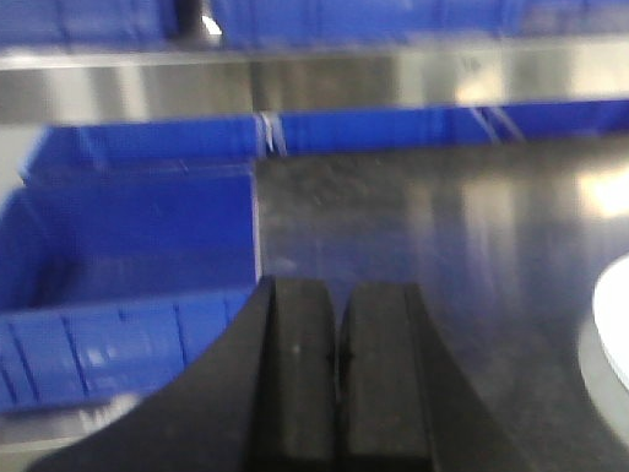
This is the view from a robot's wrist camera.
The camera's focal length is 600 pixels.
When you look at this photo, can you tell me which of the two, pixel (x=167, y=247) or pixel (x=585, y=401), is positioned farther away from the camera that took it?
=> Pixel (x=167, y=247) is more distant.
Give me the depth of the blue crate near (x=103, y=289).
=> Looks like 1.077 metres.
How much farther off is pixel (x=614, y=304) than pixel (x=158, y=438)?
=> The gap is 0.339 metres.
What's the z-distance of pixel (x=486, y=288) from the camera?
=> Maybe 0.438 metres.
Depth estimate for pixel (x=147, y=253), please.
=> Somewhere near 1.150 metres.
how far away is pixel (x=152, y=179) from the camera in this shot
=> It's roughly 1.066 metres from the lens.
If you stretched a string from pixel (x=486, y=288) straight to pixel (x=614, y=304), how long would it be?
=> Around 0.083 metres, point to point.
